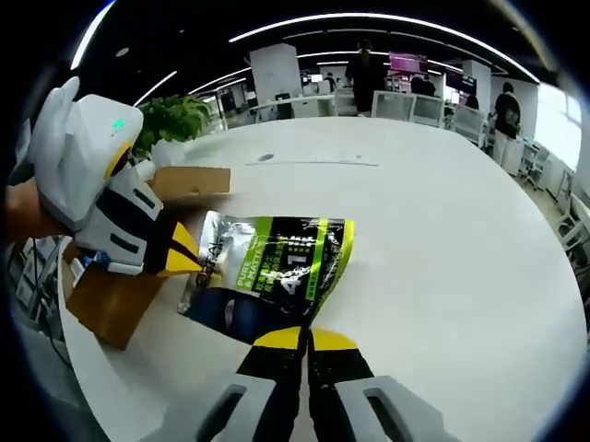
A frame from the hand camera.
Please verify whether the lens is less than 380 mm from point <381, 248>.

yes

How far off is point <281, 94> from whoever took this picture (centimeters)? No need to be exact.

about 407 cm

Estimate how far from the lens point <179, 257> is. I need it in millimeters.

about 147 mm

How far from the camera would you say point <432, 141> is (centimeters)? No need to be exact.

about 46 cm

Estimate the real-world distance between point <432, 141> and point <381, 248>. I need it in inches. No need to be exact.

about 21 in

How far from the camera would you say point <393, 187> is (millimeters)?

about 271 mm

